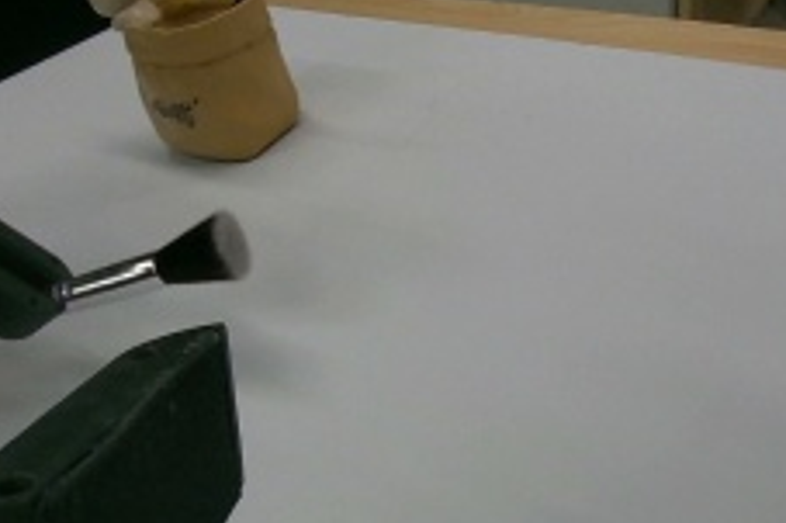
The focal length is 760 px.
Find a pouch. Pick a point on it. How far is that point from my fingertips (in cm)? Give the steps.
Where the fingertips would meet: pixel (560, 351), depth ~ 11.2 cm
Pouch: pixel (209, 84), depth ~ 38.4 cm
Forward = object depth - fingertip depth = 38.4 - 11.2 = 27.2 cm
Right of the fingertips ~ -15.8 cm
Down from the fingertips ~ -12.0 cm
Total distance = sqrt(forward**2 + right**2 + down**2) = sqrt(27.2**2 + (-15.8)**2 + (-12.0)**2) = 33.7 cm
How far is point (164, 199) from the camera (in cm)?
39.8
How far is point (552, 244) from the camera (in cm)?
32.2
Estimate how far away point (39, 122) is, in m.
0.496
